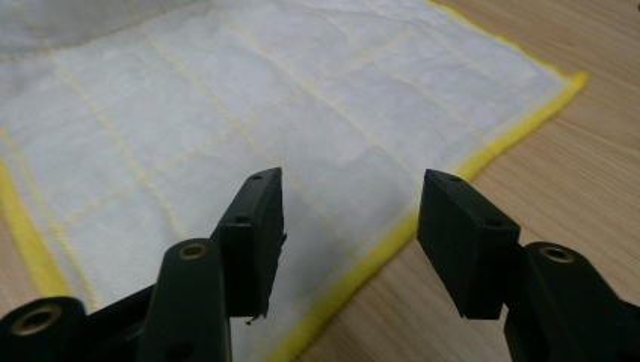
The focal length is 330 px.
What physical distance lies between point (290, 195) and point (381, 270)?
0.157 ft

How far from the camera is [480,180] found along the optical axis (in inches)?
6.03

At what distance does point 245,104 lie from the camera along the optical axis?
0.167 meters

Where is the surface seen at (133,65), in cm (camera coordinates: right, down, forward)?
(-10.0, -6.2, 17.6)

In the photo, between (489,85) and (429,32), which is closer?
(489,85)

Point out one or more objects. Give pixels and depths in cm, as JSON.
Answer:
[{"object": "cloth", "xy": [227, 98], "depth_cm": 16.8}]

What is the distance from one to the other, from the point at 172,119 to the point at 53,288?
0.083 meters

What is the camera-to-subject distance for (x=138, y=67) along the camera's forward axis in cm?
17.5

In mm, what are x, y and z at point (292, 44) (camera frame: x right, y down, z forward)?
(-16, -82, 196)

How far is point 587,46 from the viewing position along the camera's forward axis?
8.79 inches

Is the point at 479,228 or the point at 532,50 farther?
the point at 532,50

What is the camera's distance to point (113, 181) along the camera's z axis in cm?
13.7

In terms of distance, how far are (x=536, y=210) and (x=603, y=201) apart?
36 millimetres

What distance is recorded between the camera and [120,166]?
141 millimetres

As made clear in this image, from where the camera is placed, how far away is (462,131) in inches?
6.64

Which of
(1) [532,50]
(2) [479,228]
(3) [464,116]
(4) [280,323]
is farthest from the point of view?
(1) [532,50]

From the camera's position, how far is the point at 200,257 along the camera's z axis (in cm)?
6.5

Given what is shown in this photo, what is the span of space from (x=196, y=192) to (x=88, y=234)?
4.2cm
